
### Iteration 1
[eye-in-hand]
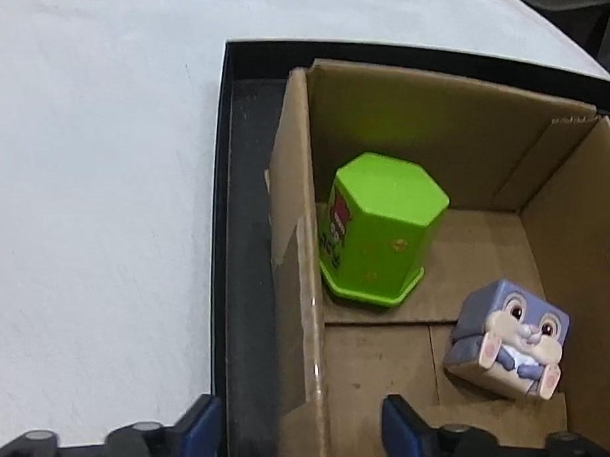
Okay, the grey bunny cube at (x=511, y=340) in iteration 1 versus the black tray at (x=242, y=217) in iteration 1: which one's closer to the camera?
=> grey bunny cube

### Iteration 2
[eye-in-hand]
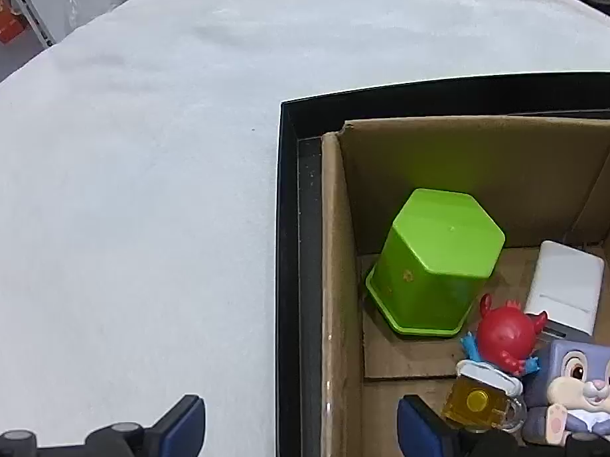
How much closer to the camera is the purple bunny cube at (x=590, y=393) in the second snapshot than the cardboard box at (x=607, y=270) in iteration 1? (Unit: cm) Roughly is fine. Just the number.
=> 3

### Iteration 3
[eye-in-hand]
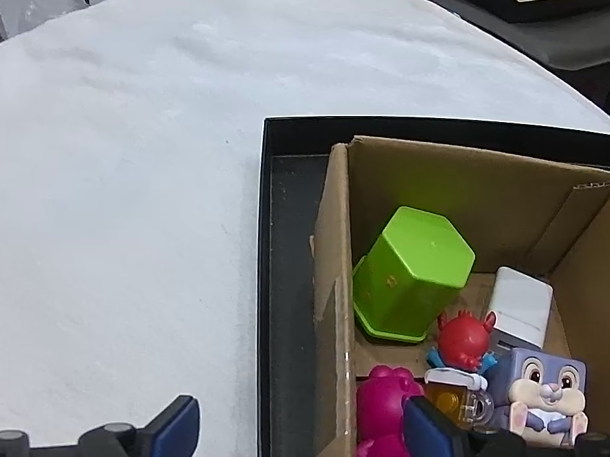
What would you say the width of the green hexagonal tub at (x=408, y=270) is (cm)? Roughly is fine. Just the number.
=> 5

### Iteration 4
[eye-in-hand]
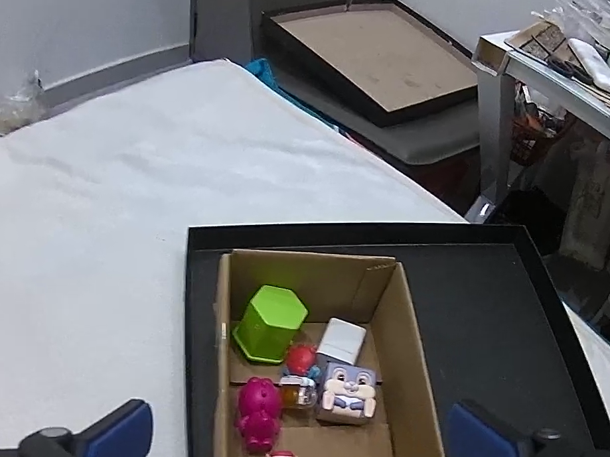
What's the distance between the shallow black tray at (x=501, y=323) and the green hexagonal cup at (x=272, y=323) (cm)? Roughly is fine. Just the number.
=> 28
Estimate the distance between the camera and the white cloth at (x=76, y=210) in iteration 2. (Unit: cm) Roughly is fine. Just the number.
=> 36
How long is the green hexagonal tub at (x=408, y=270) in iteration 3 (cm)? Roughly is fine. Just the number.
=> 7
